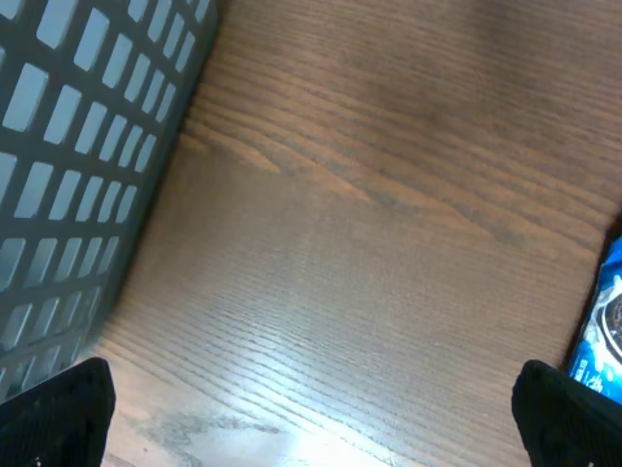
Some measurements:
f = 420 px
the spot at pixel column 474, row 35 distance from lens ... 30.6 centimetres.
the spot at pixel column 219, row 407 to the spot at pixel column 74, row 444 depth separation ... 23.6 centimetres.
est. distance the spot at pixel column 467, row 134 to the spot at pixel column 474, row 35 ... 7.3 centimetres.
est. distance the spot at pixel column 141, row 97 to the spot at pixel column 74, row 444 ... 21.2 centimetres.
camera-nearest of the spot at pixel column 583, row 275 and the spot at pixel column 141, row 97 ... The spot at pixel column 141, row 97.
